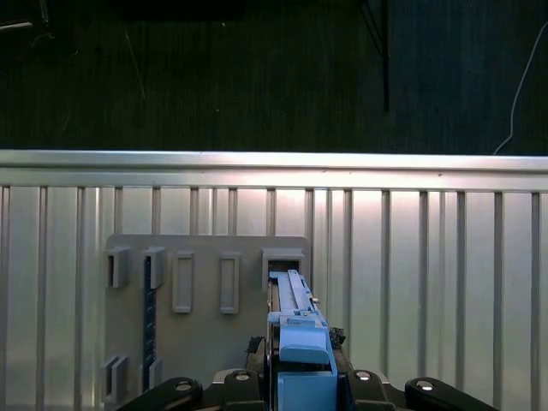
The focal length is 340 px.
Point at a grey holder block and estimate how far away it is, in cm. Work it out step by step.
Pixel: (229, 259)
Edge pixels: (228, 313), (230, 253)
Size in the image = sqrt((230 - 228)**2 + (313 - 253)**2) = 60 px
Actual size ~ 6.0 cm
Depth = focal length * actual size / size in the image = 340 * 6.0 / 60 = 34.0 cm
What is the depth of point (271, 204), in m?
0.352
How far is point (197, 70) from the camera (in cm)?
116.7
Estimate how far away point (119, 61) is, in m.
1.170
